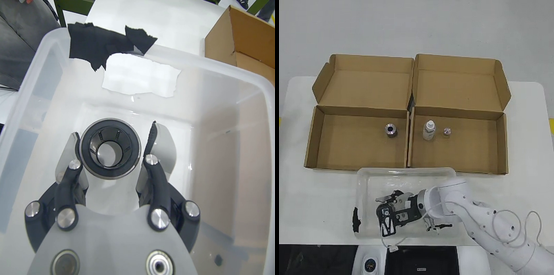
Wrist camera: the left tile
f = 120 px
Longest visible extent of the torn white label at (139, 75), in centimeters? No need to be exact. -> roughly 7cm
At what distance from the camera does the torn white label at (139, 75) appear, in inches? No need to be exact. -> roughly 5in
